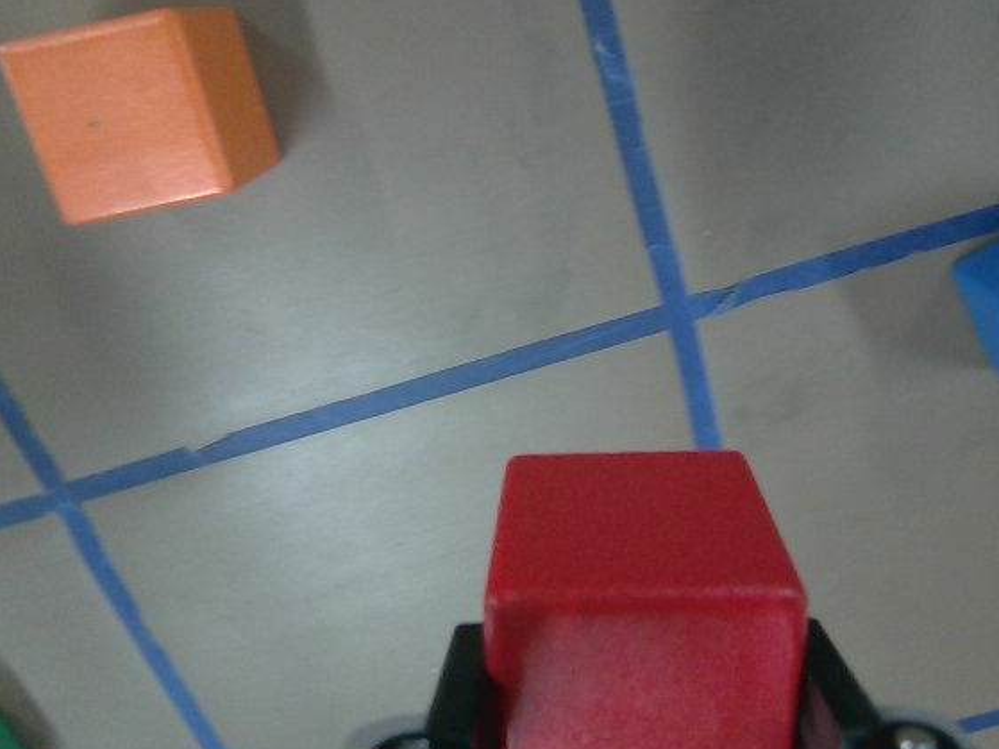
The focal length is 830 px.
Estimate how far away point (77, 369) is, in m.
0.30
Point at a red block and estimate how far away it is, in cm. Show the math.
Location: (644, 630)
Edges: (485, 623), (805, 623)
Apparent size = 805 − 485 = 320 px
Actual size ≈ 4.9 cm
Depth = focal length × actual size / apparent size = 830 × 4.9 / 320 = 12.7 cm
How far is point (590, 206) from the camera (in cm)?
28.4
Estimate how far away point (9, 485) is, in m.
0.32
